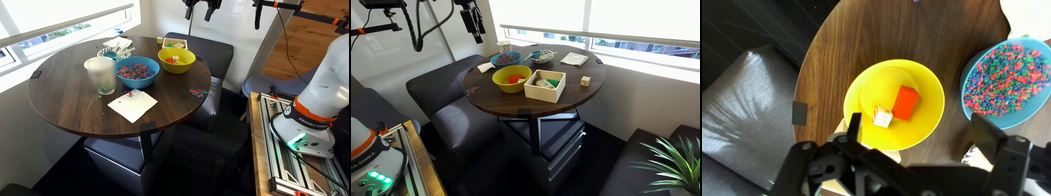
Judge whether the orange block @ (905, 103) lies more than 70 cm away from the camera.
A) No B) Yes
A
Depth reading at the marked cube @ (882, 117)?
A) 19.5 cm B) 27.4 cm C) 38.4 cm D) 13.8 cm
C
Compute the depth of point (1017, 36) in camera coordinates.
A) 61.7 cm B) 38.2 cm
B
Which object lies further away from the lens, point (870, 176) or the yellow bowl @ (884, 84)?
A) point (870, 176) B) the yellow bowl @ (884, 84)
B
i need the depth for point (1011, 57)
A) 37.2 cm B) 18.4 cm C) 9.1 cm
A
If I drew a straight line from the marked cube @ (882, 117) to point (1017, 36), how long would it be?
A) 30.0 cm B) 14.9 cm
A
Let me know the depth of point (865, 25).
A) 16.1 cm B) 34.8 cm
B
